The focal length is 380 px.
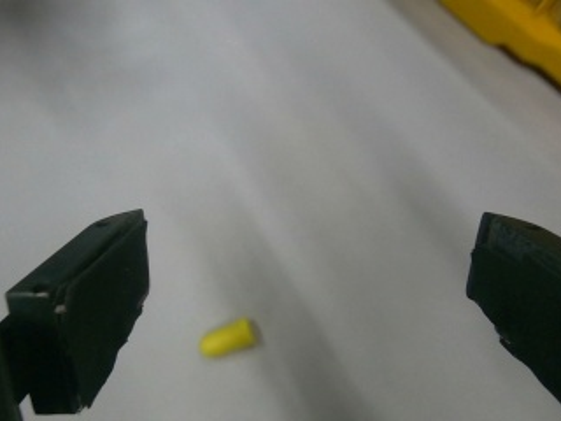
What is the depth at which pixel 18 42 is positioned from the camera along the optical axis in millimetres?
248

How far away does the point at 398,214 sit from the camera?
0.662ft

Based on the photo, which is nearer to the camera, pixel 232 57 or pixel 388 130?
pixel 388 130

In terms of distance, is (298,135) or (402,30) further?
(402,30)

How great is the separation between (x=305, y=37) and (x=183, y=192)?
0.131m

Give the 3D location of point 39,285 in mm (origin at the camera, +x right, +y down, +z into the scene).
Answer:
(-39, 12, 60)

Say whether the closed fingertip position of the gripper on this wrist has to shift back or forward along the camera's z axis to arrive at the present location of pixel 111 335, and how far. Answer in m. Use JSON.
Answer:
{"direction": "back", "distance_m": 0.039}

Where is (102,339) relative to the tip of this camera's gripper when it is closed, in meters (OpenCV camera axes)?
(-0.039, 0.018, -0.042)

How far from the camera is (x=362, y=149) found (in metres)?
0.216

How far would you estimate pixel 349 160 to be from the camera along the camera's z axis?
214 mm

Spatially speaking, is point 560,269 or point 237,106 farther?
point 237,106

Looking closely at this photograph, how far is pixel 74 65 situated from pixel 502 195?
0.877 feet

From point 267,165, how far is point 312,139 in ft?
0.101

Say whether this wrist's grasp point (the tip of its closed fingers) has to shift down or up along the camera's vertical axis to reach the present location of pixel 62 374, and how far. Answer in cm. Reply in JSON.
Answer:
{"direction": "down", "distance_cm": 2.1}

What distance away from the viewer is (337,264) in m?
0.192

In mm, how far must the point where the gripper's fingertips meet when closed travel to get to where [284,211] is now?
90

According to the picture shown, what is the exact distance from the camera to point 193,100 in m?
0.230

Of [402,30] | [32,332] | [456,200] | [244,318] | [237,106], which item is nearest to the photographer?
[32,332]

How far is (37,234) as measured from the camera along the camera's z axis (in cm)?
19.8

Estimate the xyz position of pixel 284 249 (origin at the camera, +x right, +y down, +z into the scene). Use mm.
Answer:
(2, 20, 195)

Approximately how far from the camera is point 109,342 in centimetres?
7.3

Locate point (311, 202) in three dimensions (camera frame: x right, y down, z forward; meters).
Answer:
(0.016, -0.004, 0.204)

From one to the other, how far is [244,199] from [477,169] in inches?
5.07

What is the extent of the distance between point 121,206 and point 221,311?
0.080 metres

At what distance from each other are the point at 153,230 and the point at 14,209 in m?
0.079

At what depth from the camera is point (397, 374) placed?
0.173 m

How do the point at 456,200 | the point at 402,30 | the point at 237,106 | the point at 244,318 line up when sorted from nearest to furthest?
the point at 244,318 < the point at 456,200 < the point at 237,106 < the point at 402,30
